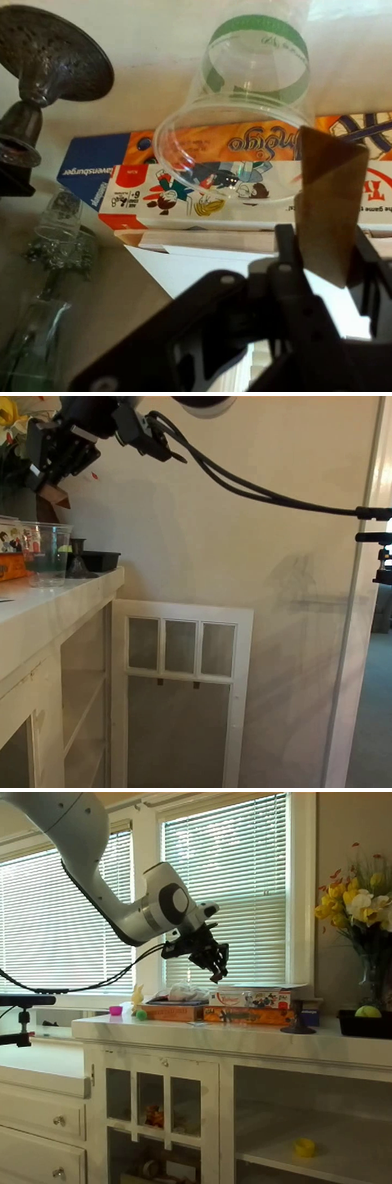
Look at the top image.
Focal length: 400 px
Query: Estimate the distance from the camera to the dark candlestick @ [44, 63]. Tell me briefly.
Result: Roughly 0.303 metres from the viewpoint.
Query: Check which of the spot at [330, 178] and the spot at [11, 250] is farther from the camera. Tell me briefly.
Result: The spot at [11, 250] is farther.
Query: closest to cam between the brown folded-looking block @ [330, 212] and the spot at [339, 134]? Tell me briefly.
Result: Looks like the brown folded-looking block @ [330, 212].
Query: Give the depth of the spot at [72, 102] relative to the camera. Tell me briefly.
Result: The spot at [72, 102] sits about 0.371 metres away.
Query: Seen from the camera, which is farther off, the spot at [373, 136] or the spot at [281, 67]? Tell me briefly.
Result: The spot at [373, 136] lies farther out.
Query: Please report the distance between the lens and the spot at [295, 326]. Tell me briefly.
Result: That's 0.090 metres.
